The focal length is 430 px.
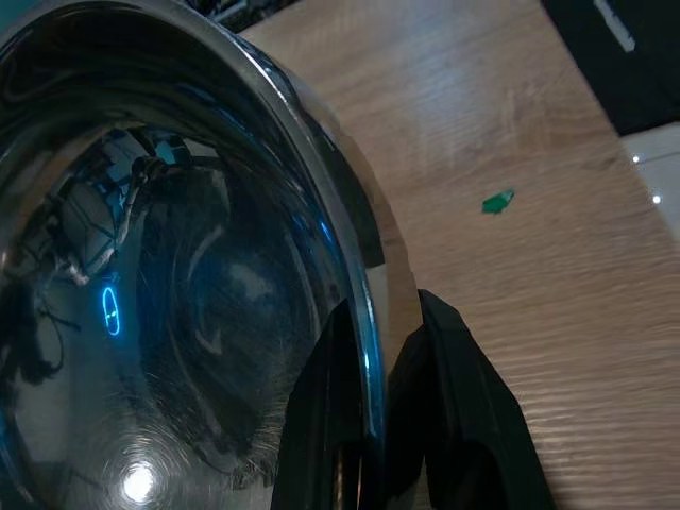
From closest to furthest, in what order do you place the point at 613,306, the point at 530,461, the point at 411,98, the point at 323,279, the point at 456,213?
the point at 530,461
the point at 323,279
the point at 613,306
the point at 456,213
the point at 411,98

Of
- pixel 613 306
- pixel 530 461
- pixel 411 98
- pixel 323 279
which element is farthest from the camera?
pixel 411 98

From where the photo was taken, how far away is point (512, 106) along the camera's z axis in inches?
7.78

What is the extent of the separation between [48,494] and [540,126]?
0.757ft

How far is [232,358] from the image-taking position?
12.9 cm

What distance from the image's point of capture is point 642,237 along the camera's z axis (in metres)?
0.145

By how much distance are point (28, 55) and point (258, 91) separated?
0.083 m

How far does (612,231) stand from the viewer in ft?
0.495

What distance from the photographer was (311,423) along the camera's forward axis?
6.6cm

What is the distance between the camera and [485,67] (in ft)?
0.717

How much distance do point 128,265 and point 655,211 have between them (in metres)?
0.184

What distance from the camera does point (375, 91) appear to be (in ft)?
0.836

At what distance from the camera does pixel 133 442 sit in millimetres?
143

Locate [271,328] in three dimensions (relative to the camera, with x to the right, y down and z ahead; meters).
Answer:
(-0.020, 0.022, 0.123)

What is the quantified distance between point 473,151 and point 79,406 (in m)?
0.190

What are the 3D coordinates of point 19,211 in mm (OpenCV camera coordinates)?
(-117, -14, 155)

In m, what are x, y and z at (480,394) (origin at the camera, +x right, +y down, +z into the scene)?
(0.022, 0.023, 0.069)

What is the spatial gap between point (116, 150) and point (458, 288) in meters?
0.135

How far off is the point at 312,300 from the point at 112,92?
0.283 ft

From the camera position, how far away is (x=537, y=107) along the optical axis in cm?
18.9

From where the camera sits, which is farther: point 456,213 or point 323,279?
point 456,213

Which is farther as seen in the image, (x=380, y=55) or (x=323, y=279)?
(x=380, y=55)

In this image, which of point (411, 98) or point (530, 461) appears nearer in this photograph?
point (530, 461)
